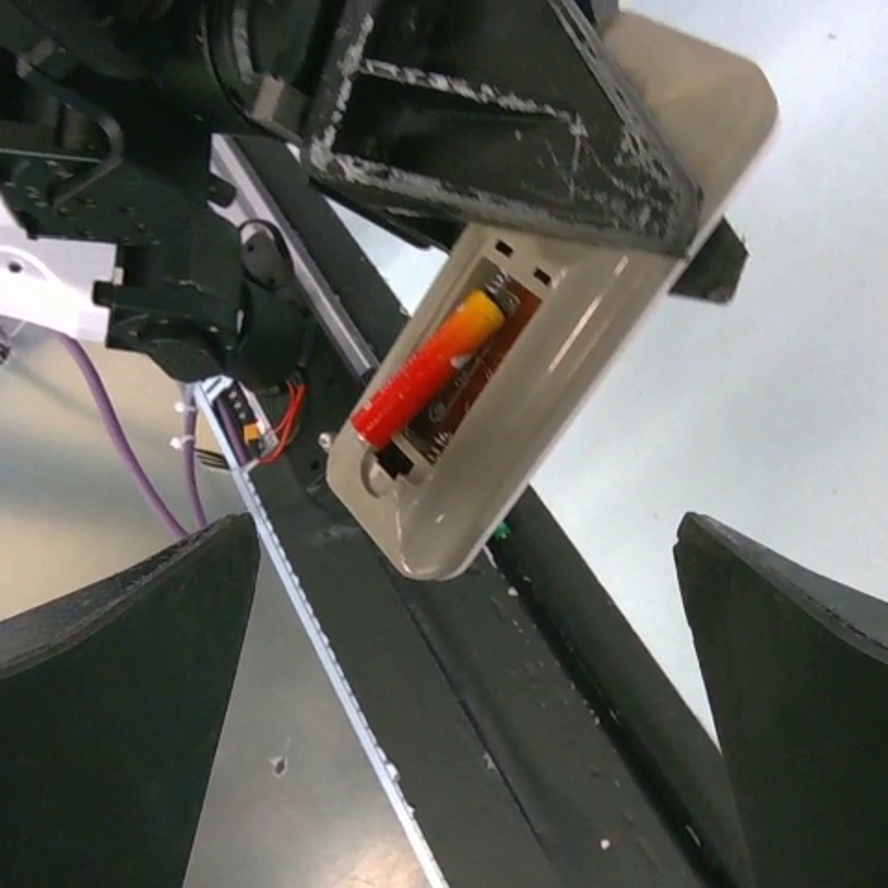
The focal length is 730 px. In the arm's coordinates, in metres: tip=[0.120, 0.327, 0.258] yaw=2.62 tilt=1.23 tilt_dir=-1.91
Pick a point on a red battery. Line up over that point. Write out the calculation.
Red battery: pixel (476, 322)
Going straight down, the gripper lands at: (700, 611)
Gap right in the picture ≈ 0.001 m
Gap up in the picture ≈ 0.048 m
Picture right, in the arm's axes = (cos(yaw), sin(yaw)) = (cos(2.62), sin(2.62)) = (-0.867, 0.498)
Picture up, in the arm's axes = (-sin(yaw), cos(yaw)) = (-0.498, -0.867)
Move = gap right * picture right + gap up * picture up = 0.001 * (-0.867, 0.498) + 0.048 * (-0.498, -0.867) = (-0.025, -0.041) m
Goal = tip + move = (0.120, 0.327) + (-0.025, -0.041) = (0.095, 0.286) m
Length of the move = sqrt((-0.025)^2 + (-0.041)^2) = 0.048 m
Lined up before moving (within 0.02 m)? 0.048 >= 0.02, so no
